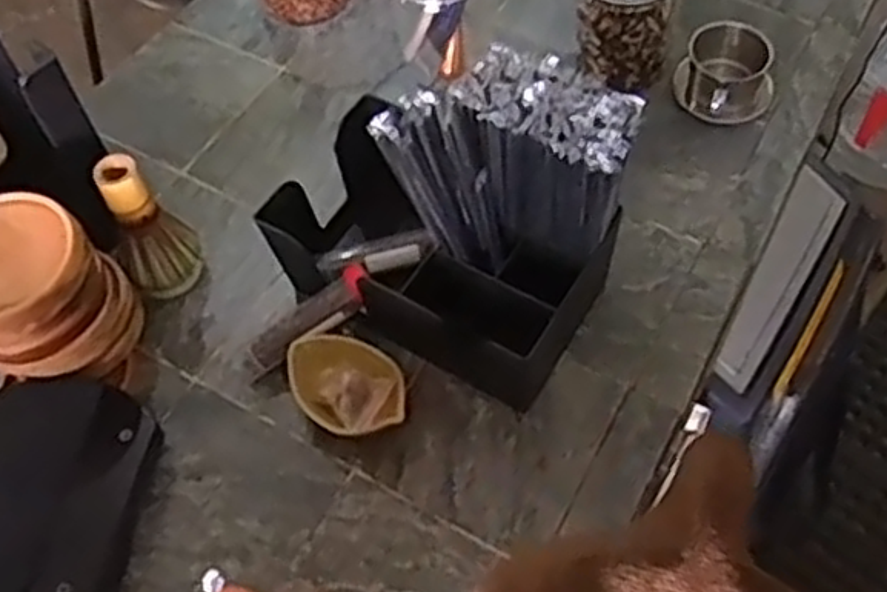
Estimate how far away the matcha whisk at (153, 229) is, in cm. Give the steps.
Endpoints: (95, 165), (190, 292)
Physical span ≈ 12.2 cm
Apparent span = √((190 − 95)² + (292 − 165)²) = 159 px
Focal length ≈ 930 px
Depth = focal length × physical span / apparent span = 930 × 12.2 / 159 = 71.4 cm
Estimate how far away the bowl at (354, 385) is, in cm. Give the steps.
Endpoints: (288, 385), (406, 385)
Physical span ≈ 8.6 cm
Apparent span = 406 − 288 = 118 px
Depth = focal length × physical span / apparent span = 930 × 8.6 / 118 = 67.8 cm
